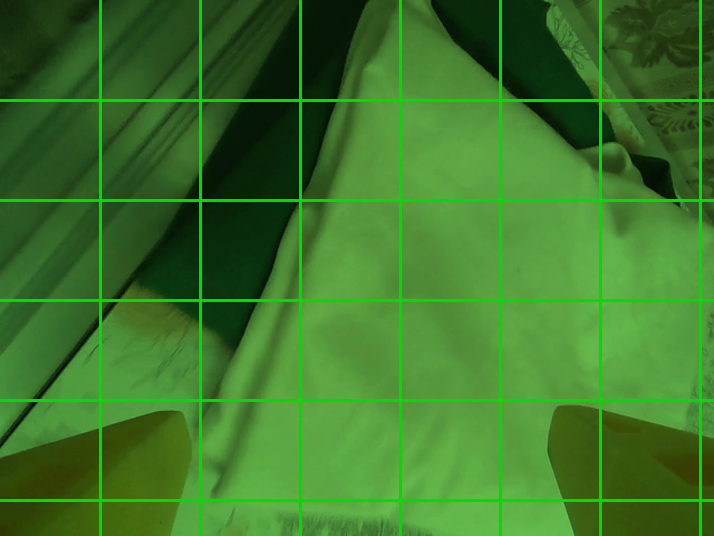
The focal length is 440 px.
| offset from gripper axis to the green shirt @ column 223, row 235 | Left by 2.1 inches / up by 0.5 inches |
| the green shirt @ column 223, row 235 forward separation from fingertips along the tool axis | 3.2 inches |
